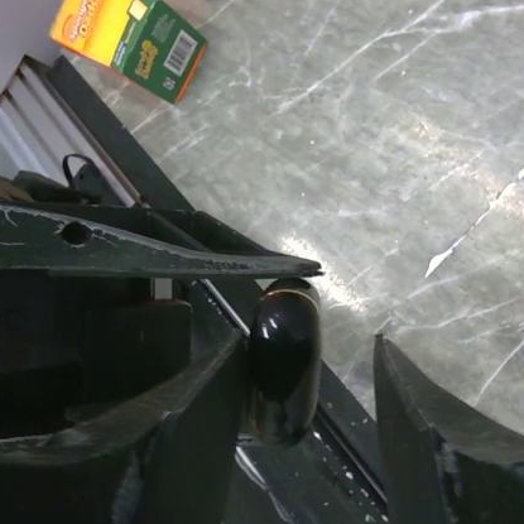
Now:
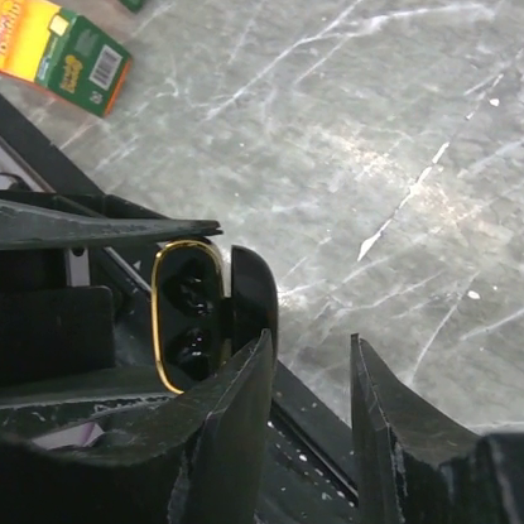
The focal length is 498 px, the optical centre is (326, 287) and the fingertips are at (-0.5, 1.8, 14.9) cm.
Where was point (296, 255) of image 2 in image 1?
[359, 264]
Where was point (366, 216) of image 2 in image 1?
[438, 230]
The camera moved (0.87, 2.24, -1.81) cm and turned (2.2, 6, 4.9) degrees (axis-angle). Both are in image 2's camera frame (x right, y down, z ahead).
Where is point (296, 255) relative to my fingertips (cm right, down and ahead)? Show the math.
Same point in image 1: (359, 264)
Lens distortion: small
Without the rotation = (359, 264) rotated by (-2.2, -6, -4.9) degrees = (306, 283)
Parallax in y = 283 − 255 = 28 px
Pixels from centre = 283 − 287 = -4 px
Depth = (focal length × move down − pixels from centre × move ahead) / parallax = (498 × 2.24 − (-4) × (-1.81)) / 28 = (1115.52 − 7.24) / 28 = 1108.28 / 28 = 39.6 cm
Right of the camera = (x − centre x) × depth / focal length = (296 − 326) × 39.6 / 498 = -2.4 cm
Down from the camera = (y − centre y) × depth / focal length = (255 − 287) × 39.6 / 498 = -2.5 cm
Offset = (right, down, depth) − fingertips = (-2.4, -2.5, 39.6) − (-0.5, 1.8, 14.9) = (-1.9, -4.3, 24.7) cm
If I closed now, would that point be between the fingertips? no
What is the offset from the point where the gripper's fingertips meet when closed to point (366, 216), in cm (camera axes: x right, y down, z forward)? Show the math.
Same point in image 1: (438, 230)
Lens distortion: small
Without the rotation = (438, 230) rotated by (-2.2, -6, -4.9) degrees = (380, 243)
Parallax in y = 243 − 216 = 27 px
Pixels from centre = 243 − 287 = -44 px
Depth = (focal length × move down − pixels from centre × move ahead) / parallax = (498 × 2.24 − (-44) × (-1.81)) / 27 = (1115.52 − 79.64) / 27 = 1035.88 / 27 = 38.4 cm
Right of the camera = (x − centre x) × depth / focal length = (366 − 326) × 38.4 / 498 = 3.1 cm
Down from the camera = (y − centre y) × depth / focal length = (216 − 287) × 38.4 / 498 = -5.5 cm
Offset = (right, down, depth) − fingertips = (3.1, -5.5, 38.4) − (-0.5, 1.8, 14.9) = (3.6, -7.3, 23.5) cm
If I closed now, would that point be between the fingertips? no
